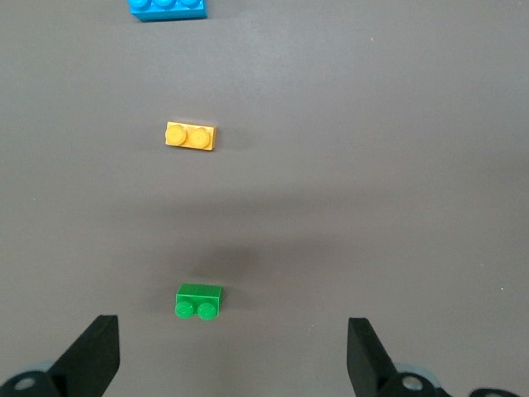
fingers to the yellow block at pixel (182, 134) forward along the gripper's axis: 36.3 cm
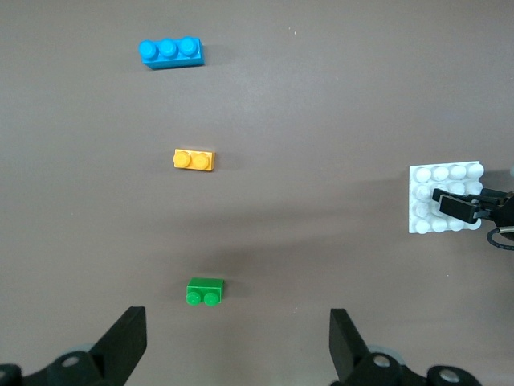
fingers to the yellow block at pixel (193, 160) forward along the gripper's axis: 37.0 cm
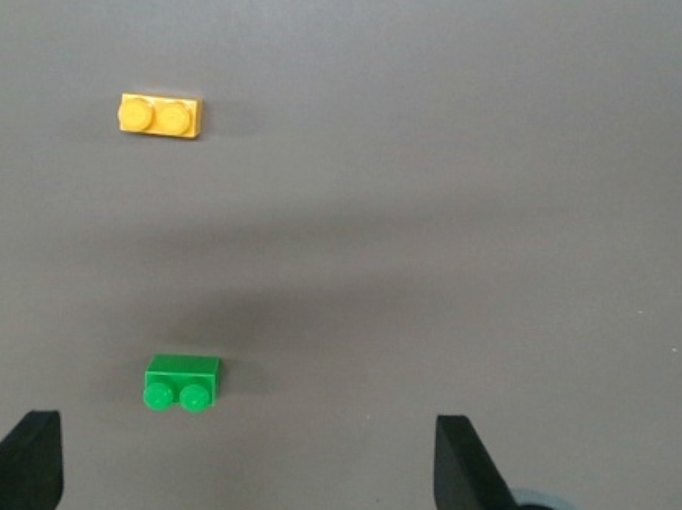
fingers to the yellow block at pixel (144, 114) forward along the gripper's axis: 36.7 cm
